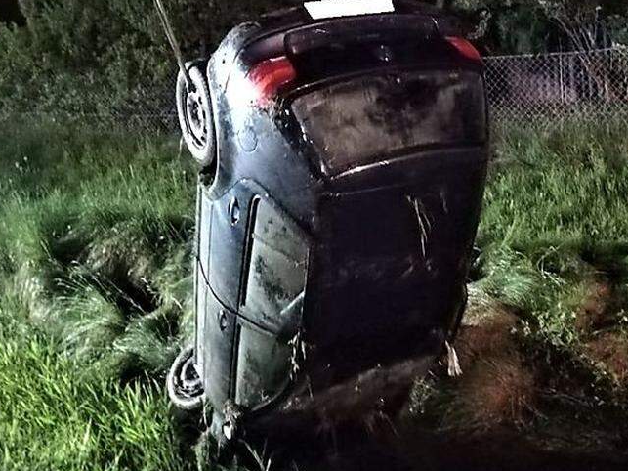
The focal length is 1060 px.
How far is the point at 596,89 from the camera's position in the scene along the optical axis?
9.23 m

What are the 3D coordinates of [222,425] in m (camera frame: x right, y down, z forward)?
(-0.41, 0.86, 4.78)

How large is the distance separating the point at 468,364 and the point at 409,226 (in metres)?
1.70

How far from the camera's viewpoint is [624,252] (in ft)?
20.5

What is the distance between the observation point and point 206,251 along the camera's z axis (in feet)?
14.8

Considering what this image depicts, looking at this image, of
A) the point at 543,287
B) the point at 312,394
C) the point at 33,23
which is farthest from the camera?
the point at 33,23

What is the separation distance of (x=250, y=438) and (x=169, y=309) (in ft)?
6.95

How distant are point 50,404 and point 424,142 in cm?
276

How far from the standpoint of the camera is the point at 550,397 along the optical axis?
5451 millimetres

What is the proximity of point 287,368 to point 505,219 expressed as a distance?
9.35 ft

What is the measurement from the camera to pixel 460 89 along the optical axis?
396 centimetres

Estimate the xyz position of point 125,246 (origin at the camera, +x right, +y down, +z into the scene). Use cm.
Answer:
(-132, 8, 757)

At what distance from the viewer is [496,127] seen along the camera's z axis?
8.69 metres

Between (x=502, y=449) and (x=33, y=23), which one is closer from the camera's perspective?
(x=502, y=449)

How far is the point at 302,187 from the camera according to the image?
382 cm

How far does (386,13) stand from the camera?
12.9ft

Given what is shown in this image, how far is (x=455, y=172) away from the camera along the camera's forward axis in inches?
159

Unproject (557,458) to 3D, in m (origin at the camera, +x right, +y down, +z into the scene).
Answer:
(1.18, 1.08, 5.04)

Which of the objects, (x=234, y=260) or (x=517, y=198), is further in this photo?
(x=517, y=198)

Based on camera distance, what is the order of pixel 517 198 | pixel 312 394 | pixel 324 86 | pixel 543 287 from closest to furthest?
pixel 324 86, pixel 312 394, pixel 543 287, pixel 517 198

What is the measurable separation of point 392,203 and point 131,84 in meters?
7.86

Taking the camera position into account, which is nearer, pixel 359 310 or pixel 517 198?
pixel 359 310

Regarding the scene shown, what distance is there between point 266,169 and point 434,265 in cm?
84
